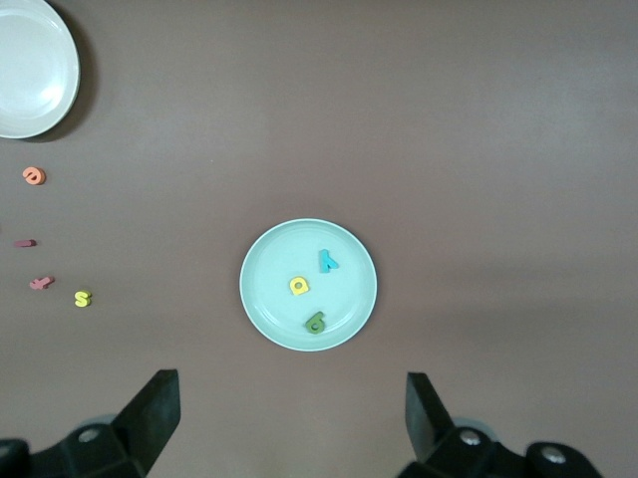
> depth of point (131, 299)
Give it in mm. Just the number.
597
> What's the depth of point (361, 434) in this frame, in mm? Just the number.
618
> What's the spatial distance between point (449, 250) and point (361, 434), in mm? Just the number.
327
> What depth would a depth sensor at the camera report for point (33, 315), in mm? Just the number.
607
